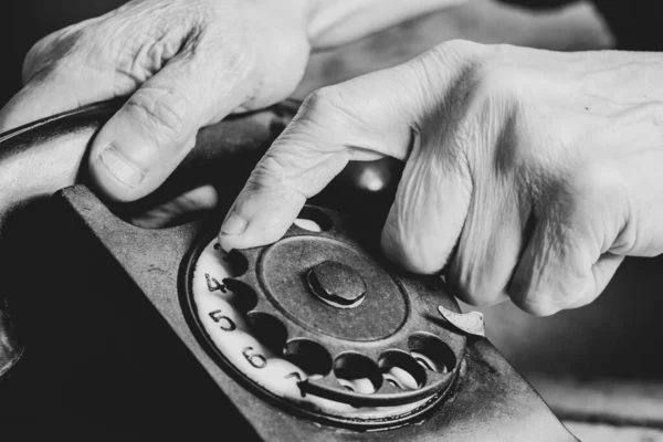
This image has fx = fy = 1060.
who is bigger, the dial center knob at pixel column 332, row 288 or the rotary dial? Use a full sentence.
Judging true size, the larger of the dial center knob at pixel column 332, row 288 and the rotary dial is the rotary dial.
